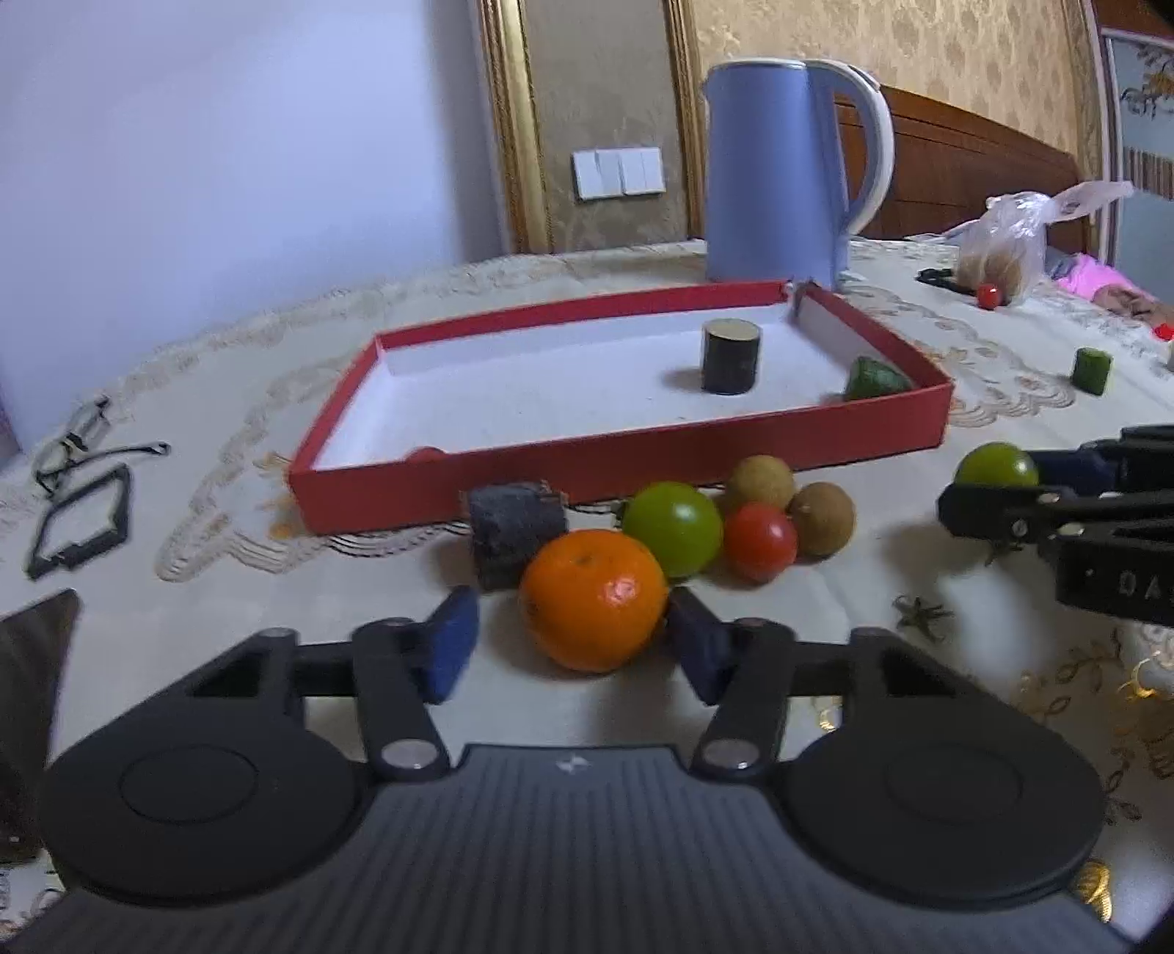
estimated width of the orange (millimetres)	43
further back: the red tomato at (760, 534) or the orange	red tomato
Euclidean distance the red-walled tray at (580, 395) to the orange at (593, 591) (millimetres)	184
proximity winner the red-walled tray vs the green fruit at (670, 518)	green fruit
